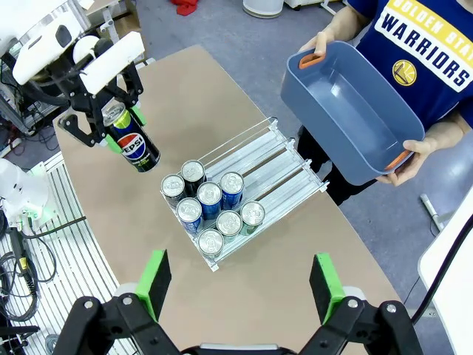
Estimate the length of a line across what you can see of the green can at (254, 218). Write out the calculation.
True size ~ 4.3 cm
Opposite edges: (242, 218), (263, 218)
Apparent size = 263 - 242 = 21 px
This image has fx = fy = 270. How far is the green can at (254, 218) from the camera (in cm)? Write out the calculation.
Distance from the camera = focal length * true size / apparent size = 270 * 4.3 / 21 = 55.3 cm
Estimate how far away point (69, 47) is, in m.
0.224
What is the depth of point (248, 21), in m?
2.151
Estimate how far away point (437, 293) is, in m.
0.637
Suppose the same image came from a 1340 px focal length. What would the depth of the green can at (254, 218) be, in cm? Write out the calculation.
Distance from the camera = focal length * true size / apparent size = 1340 * 4.3 / 21 = 274.4 cm
